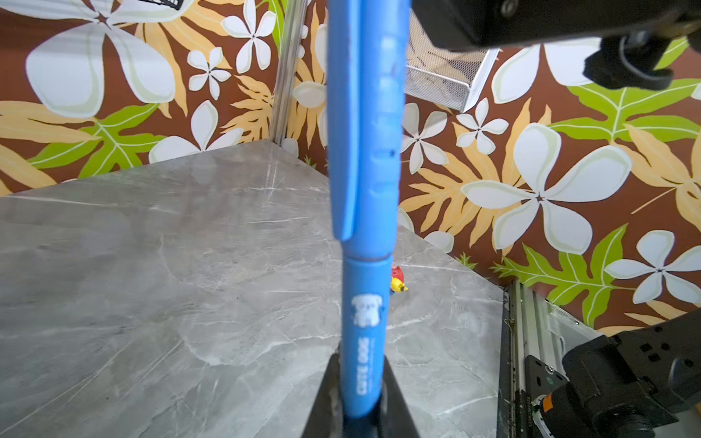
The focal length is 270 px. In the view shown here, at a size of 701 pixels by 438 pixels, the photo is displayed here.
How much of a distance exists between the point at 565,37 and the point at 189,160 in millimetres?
637

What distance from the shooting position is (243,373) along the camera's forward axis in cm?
30.4

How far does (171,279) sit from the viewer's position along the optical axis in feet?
1.18

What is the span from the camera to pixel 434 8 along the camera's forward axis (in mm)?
88

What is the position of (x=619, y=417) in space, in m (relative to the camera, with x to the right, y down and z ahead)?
(0.279, 0.192, 0.269)

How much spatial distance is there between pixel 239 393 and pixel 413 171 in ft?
1.75

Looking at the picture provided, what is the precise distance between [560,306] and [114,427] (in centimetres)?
77.1

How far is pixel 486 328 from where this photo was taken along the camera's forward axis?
18.81 inches

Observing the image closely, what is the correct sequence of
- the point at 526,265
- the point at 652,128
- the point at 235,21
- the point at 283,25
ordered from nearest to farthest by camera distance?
1. the point at 652,128
2. the point at 235,21
3. the point at 526,265
4. the point at 283,25

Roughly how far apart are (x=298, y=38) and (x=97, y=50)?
0.41 m

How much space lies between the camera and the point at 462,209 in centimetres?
62.4

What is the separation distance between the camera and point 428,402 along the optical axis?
34.5cm

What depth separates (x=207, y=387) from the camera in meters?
0.28

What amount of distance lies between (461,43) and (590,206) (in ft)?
1.89

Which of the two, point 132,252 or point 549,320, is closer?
point 132,252

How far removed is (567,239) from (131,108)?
0.85m

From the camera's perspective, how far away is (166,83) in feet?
1.60

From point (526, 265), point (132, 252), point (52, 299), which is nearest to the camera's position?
point (52, 299)

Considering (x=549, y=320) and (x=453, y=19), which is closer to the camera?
(x=453, y=19)

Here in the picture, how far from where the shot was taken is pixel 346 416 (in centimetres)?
7.2

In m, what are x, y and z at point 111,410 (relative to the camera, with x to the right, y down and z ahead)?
(-0.218, 0.164, 0.249)

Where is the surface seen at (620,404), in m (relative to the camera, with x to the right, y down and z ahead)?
(0.276, 0.178, 0.265)

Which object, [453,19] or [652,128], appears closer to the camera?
[453,19]
